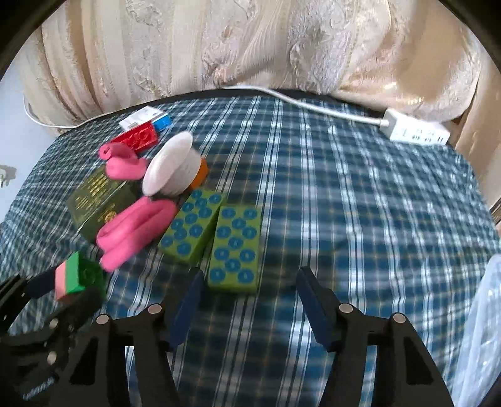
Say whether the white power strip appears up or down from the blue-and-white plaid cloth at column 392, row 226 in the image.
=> up
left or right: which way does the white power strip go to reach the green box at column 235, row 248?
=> left
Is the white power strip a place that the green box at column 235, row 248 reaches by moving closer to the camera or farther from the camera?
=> farther
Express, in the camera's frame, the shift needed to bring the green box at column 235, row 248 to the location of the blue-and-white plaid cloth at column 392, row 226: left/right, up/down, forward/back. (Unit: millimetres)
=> right 136, up 12, forward 18
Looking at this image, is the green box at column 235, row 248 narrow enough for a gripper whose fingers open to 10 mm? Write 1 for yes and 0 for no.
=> 0
